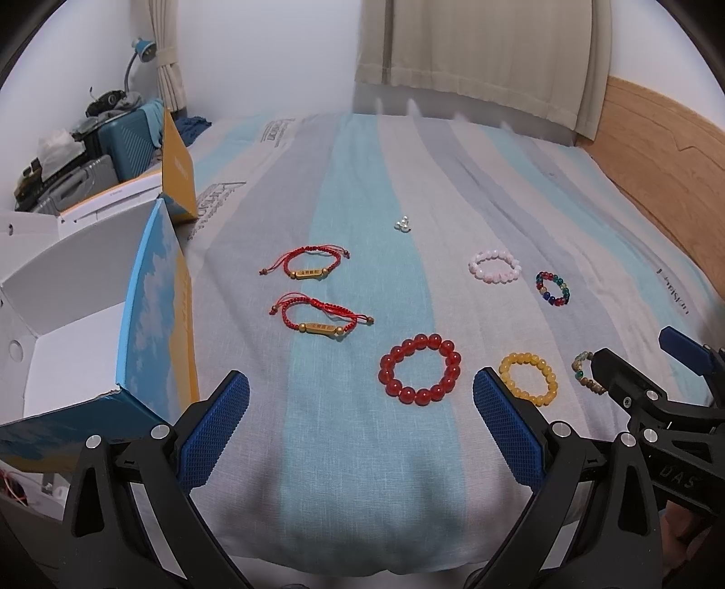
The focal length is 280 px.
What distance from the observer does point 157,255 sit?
0.194 metres

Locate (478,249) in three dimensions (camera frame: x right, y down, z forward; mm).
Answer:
(171, -70, 374)

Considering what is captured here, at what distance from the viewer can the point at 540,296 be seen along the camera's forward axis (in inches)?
12.33

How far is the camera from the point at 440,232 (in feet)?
1.327

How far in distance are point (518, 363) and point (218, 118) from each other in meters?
1.438

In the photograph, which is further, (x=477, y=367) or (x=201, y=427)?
(x=477, y=367)

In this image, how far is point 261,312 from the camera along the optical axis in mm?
276

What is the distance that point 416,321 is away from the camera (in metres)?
0.278

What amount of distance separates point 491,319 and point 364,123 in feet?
3.114

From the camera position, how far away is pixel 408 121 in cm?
95.7

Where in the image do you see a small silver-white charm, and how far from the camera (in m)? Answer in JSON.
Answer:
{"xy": [402, 224], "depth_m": 0.406}

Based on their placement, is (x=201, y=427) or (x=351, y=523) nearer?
(x=201, y=427)

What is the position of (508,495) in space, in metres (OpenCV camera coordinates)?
(0.116, 0.155, 0.155)

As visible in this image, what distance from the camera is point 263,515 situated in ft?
0.483

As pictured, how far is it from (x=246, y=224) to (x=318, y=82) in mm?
972

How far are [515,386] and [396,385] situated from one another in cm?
11.7

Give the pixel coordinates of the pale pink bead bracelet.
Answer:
(495, 265)

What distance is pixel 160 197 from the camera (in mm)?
231

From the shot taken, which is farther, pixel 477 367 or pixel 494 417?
pixel 477 367
